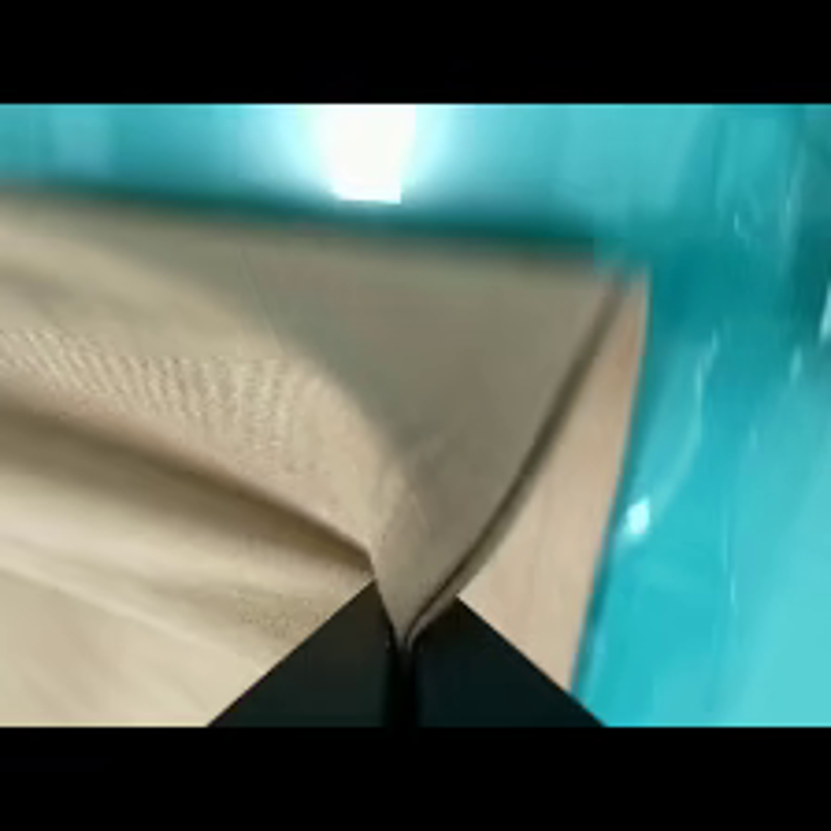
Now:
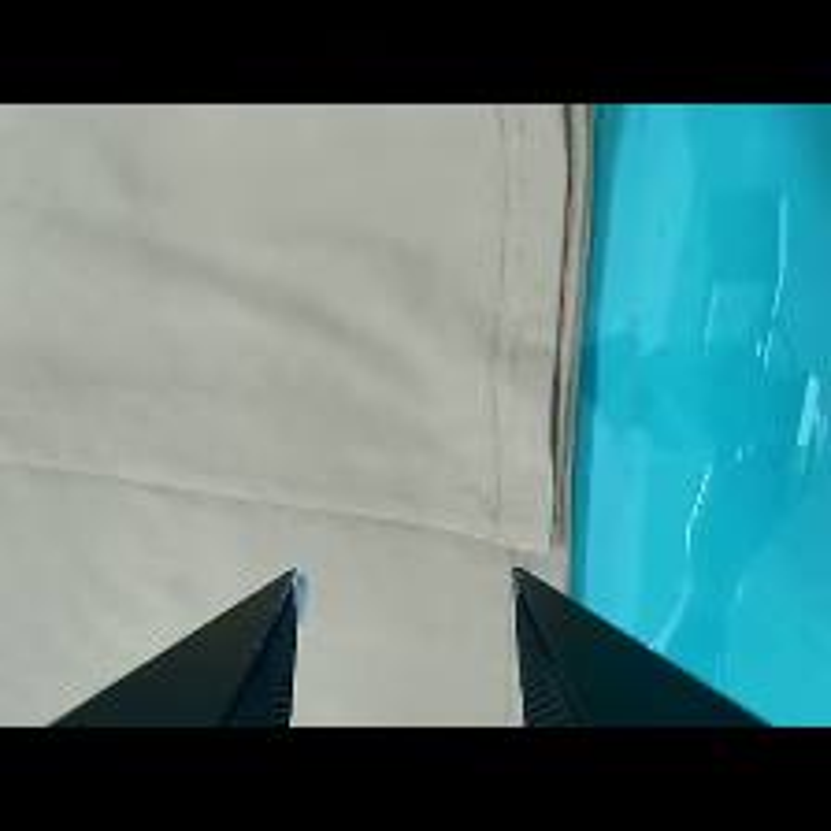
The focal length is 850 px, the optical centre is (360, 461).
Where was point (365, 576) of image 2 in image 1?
hidden
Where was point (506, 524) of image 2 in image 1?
hidden
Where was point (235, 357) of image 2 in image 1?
hidden
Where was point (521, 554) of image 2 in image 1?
hidden
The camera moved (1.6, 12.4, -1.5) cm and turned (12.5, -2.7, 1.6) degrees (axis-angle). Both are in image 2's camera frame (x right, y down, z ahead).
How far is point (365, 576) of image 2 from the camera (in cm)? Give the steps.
In image 1: hidden, so can't triangulate
Depth ≈ 32.7 cm
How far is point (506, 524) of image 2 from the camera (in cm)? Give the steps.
In image 1: hidden, so can't triangulate
Depth ≈ 30.3 cm
